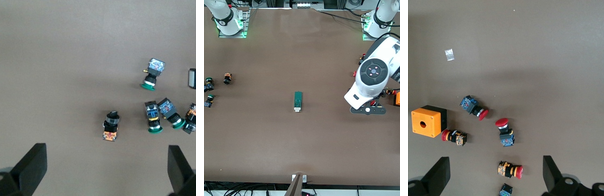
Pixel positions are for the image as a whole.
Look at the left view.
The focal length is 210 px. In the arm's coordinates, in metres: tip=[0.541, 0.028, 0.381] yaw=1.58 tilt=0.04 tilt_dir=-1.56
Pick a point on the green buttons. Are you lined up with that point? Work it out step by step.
Green buttons: at (167, 111)
Where the gripper would land: (123, 79)
Gap right in the picture ≈ 0.111 m
Gap up in the picture ≈ -0.080 m
Picture right, in the arm's axes = (cos(yaw), sin(yaw)) = (cos(1.58), sin(1.58)) = (-0.009, 1.000)
Picture up, in the arm's axes = (-sin(yaw), cos(yaw)) = (-1.000, -0.009)
Move = gap right × picture right + gap up × picture up = 0.111 × (-0.009, 1.000) + (-0.080) × (-1.000, -0.009) = (0.079, 0.112) m
Target = tip + move = (0.541, 0.028) + (0.079, 0.112) = (0.620, 0.140) m
Length of the move = √(0.079² + 0.112²) = 0.137 m
Lined up (within 0.02 m)? 0.137 ≥ 0.02, so no
